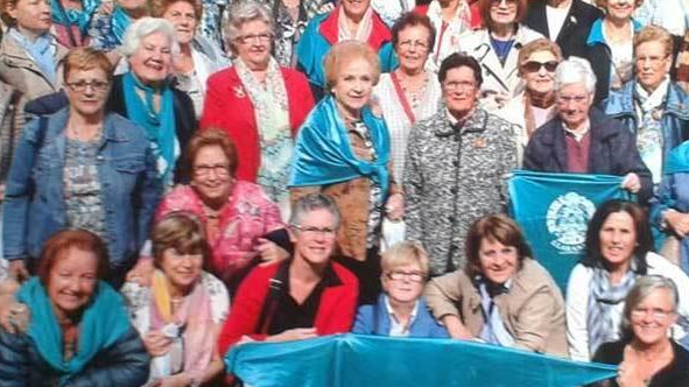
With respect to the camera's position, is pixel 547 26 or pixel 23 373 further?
pixel 547 26

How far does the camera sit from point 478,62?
7.94 meters

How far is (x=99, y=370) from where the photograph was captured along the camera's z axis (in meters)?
6.78

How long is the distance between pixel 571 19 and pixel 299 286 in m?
2.30

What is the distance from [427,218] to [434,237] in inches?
3.7

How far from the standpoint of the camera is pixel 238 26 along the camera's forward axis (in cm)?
757

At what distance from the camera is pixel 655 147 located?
778 cm

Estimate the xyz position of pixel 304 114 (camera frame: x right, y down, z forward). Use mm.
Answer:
(-190, -378, 7620)

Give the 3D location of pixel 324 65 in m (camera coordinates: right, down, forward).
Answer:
(-0.09, -0.60, 7.49)

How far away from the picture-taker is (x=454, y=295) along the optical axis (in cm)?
719

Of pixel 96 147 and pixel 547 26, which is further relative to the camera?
pixel 547 26

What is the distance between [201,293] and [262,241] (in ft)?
1.25

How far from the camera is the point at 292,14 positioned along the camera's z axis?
8557 mm

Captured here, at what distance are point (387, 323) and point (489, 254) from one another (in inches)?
21.6

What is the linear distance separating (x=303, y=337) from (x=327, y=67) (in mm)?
1298

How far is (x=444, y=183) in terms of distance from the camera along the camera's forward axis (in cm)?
736

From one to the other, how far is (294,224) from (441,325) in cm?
80

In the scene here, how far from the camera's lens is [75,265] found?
6.69 m

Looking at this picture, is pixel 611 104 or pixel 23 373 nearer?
pixel 23 373

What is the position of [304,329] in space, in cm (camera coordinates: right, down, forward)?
(-18, 61, 708)

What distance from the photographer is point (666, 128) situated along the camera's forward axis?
7806 millimetres
